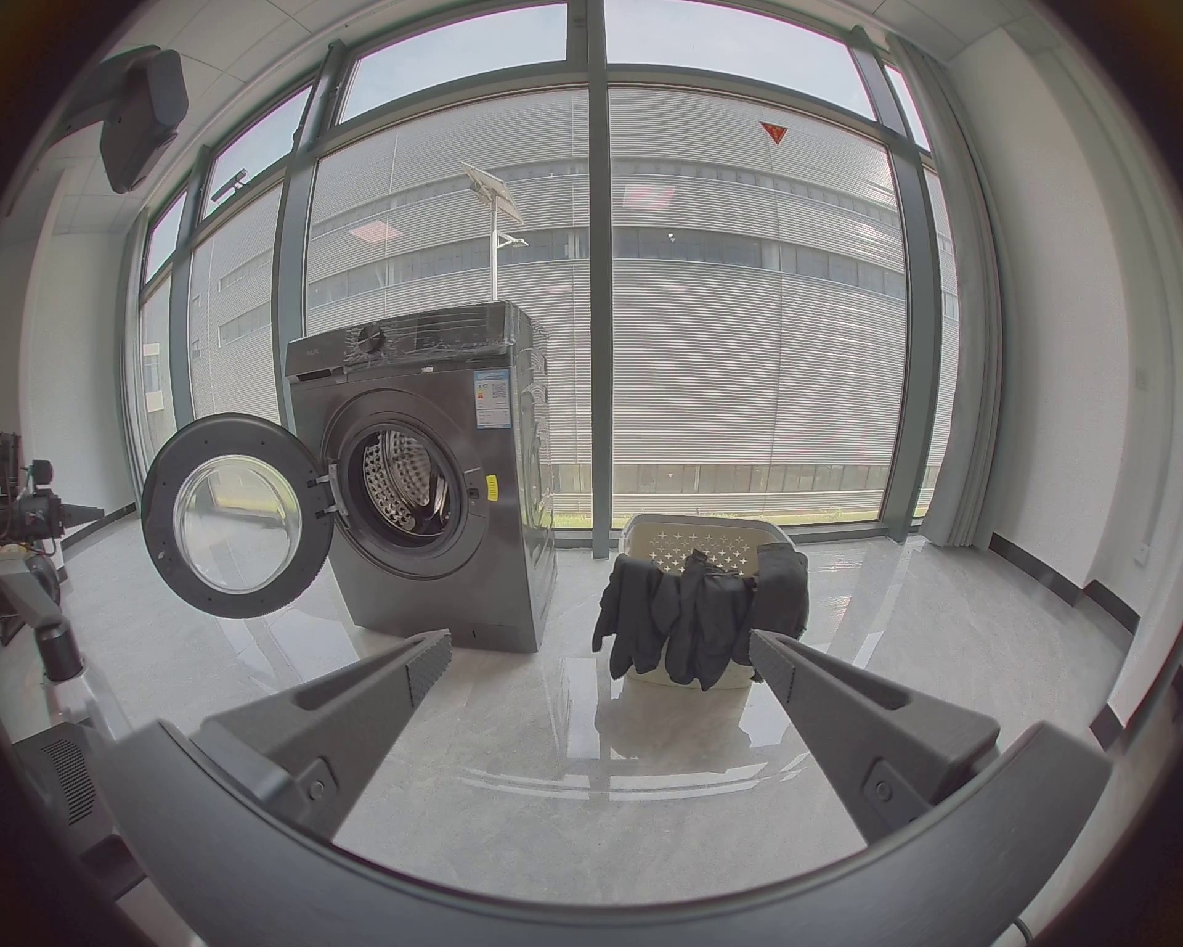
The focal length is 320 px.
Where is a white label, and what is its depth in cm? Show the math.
Position in the image: (490, 383)
Endpoints: (491, 370), (493, 428)
Size in the image = sqrt((493 - 491)^2 + (428 - 370)^2) = 58 px
Actual size: about 11.0 cm
Depth = focal length * actual size / size in the image = 320 * 11.0 / 58 = 60.7 cm
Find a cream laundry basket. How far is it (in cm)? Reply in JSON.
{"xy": [659, 537], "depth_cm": 82.5}
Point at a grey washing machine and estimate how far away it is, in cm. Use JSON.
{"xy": [413, 475], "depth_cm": 82.8}
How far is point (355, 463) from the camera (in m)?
0.67
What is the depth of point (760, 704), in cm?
59.0
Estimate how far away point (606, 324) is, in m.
1.01
